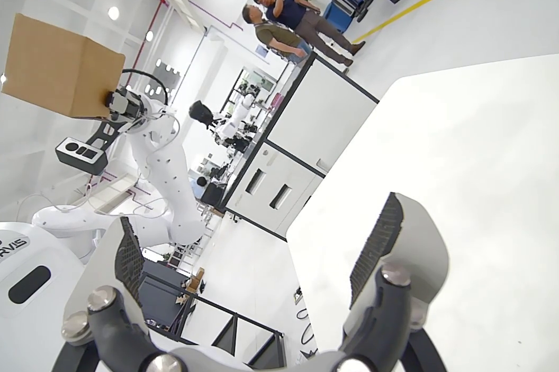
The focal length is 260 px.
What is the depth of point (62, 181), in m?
4.90
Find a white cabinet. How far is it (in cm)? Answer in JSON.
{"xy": [297, 146], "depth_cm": 106.0}
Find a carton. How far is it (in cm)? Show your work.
Position in the image: (62, 73)
Opposite edges: (46, 109), (73, 32)
Span in the image = √((73 − 46)² + (109 − 32)²) = 82 px
True span ≈ 8.1 cm
Distance = focal length × true span / span in the image = 260 × 8.1 / 82 = 25.7 cm
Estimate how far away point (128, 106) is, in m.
0.37
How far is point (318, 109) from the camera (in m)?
1.00
